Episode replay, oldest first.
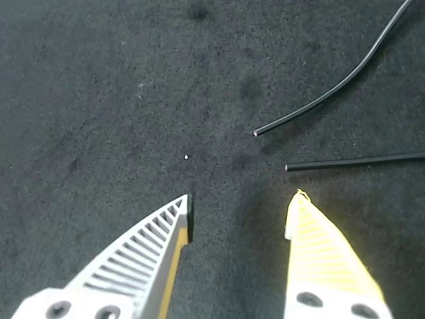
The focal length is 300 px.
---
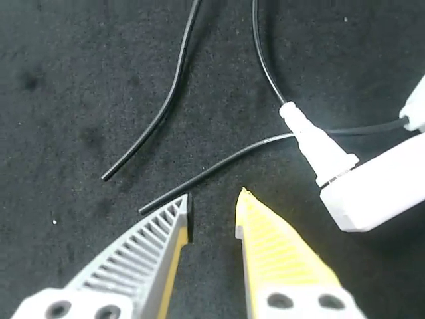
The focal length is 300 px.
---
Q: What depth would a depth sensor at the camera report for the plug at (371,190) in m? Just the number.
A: 0.114
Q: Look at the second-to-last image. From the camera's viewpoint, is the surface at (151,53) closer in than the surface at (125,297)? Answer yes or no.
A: no
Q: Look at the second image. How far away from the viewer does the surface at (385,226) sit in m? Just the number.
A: 0.135
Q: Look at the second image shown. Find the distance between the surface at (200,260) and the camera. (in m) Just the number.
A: 0.148
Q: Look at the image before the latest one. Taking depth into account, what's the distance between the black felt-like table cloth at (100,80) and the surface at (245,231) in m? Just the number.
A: 0.131
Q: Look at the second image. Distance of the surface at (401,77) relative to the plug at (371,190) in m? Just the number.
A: 0.070
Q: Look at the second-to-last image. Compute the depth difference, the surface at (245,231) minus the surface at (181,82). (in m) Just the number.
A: -0.031
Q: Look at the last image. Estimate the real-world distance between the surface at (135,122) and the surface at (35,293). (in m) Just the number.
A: 0.107
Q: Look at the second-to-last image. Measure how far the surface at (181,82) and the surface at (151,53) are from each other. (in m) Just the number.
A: 0.031
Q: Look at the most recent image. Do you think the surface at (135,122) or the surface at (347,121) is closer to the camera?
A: surface at (347,121)
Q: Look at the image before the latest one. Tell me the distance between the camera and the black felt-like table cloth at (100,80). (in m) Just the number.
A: 0.196
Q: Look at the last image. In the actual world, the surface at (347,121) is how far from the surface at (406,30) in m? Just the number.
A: 0.057
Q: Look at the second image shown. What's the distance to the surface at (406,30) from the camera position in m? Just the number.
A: 0.153
